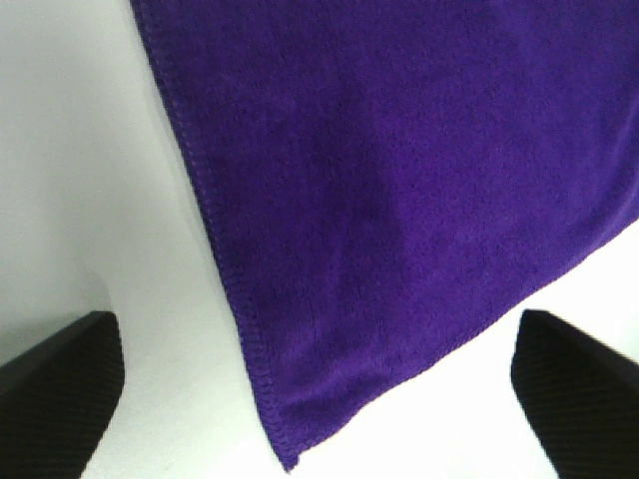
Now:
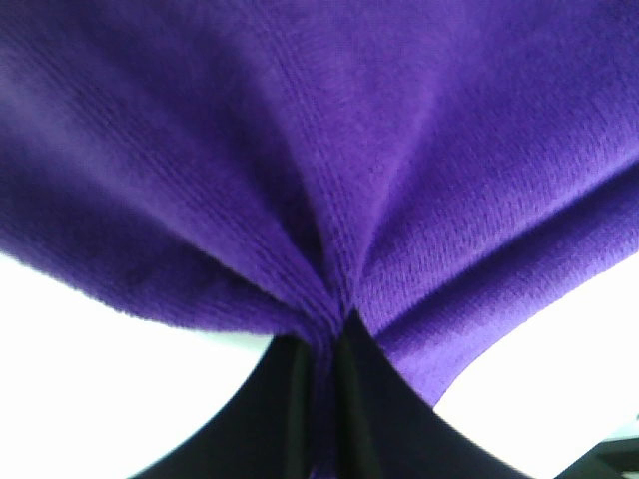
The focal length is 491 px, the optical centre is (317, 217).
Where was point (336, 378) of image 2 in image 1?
on the gripper
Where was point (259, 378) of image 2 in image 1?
on the gripper
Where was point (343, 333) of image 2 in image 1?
on the gripper
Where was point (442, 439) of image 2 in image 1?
on the gripper
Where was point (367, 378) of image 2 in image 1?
on the gripper
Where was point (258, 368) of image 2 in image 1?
on the gripper
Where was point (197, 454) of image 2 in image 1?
on the gripper
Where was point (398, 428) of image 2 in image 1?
on the gripper
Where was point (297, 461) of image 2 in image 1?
on the gripper
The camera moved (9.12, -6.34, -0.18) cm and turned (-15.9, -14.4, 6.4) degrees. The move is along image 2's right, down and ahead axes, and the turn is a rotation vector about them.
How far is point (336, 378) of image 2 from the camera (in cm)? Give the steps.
In image 1: it moves with the camera, so can't triangulate
Estimated depth ≈ 9.3 cm
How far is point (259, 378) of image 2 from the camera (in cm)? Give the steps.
In image 1: it moves with the camera, so can't triangulate
Estimated depth ≈ 8.6 cm
